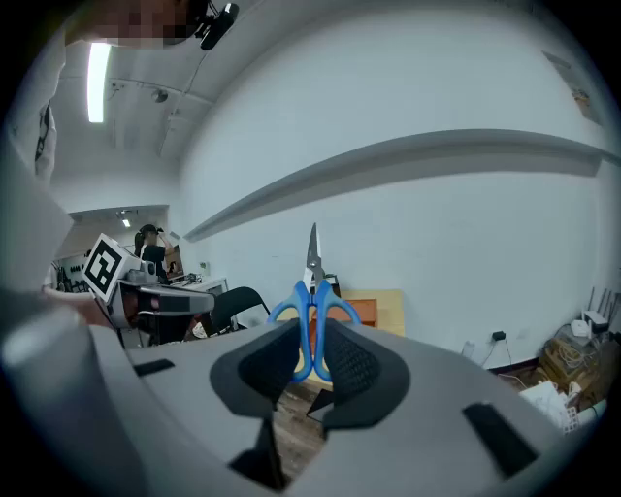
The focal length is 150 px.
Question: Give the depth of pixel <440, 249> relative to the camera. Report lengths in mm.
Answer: 616 millimeters

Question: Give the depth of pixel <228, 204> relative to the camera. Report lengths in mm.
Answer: 1248 millimeters

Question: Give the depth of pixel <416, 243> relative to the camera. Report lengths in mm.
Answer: 677 millimeters

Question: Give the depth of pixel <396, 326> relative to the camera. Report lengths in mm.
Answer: 481 millimeters

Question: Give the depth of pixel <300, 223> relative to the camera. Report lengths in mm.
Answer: 1043 millimeters

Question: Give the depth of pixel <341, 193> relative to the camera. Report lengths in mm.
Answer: 850 millimeters

